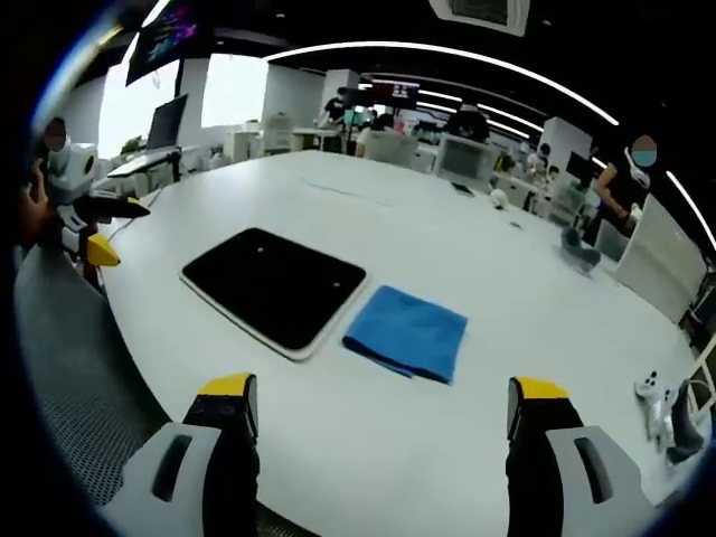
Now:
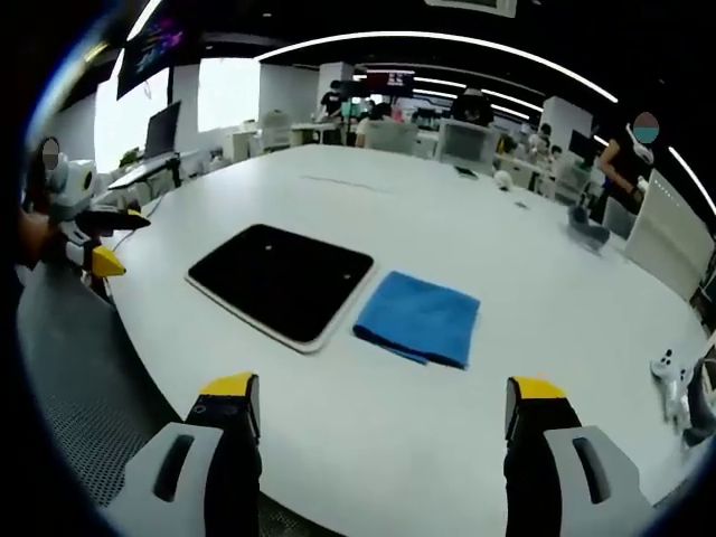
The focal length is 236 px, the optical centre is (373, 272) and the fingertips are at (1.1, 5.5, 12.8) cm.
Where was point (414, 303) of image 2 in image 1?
[404, 317]
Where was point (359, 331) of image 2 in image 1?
[349, 343]
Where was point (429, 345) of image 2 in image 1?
[416, 359]
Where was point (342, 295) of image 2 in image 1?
[334, 306]
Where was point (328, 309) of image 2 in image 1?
[319, 318]
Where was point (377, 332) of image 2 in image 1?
[366, 345]
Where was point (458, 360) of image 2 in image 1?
[443, 376]
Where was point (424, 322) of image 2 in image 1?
[413, 337]
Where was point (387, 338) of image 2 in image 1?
[376, 351]
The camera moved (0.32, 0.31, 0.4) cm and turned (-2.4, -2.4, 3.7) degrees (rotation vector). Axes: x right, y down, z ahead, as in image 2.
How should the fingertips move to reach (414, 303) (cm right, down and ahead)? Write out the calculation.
Match in image 1: (404, 317)
Lens distortion: small
Corrected for the turn = (404, 317) rotated by (2.4, 2.4, -3.7) degrees = (416, 305)
Shift in x = 416 − 414 = 2 px, too small to triangulate
Depth by eye ≈ 24.4 cm
Right of the camera ≈ 4.4 cm
Down from the camera ≈ 3.2 cm
Offset = (right, down, depth) − fingertips = (4.4, 3.2, 24.4) − (1.1, 5.5, 12.8) = (3.3, -2.3, 11.6) cm
Between the fingers? no
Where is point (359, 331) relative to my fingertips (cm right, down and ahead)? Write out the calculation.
Match in image 1: (349, 343)
Lens distortion: small
Corrected for the turn = (349, 343) rotated by (2.4, 2.4, -3.7) degrees = (363, 333)
Shift in x = 363 − 359 = 4 px, too small to triangulate
Depth by eye ≈ 21.4 cm
Right of the camera = (x − centre x) × depth ÷ focal length = (359 − 373) × 21.4 ÷ 236 = -1.3 cm
Down from the camera = (y − centre y) × depth ÷ focal length = (331 − 272) × 21.4 ÷ 236 = 5.3 cm
Offset = (right, down, depth) − fingertips = (-1.3, 5.3, 21.4) − (1.1, 5.5, 12.8) = (-2.4, -0.2, 8.6) cm
Between the fingers? no
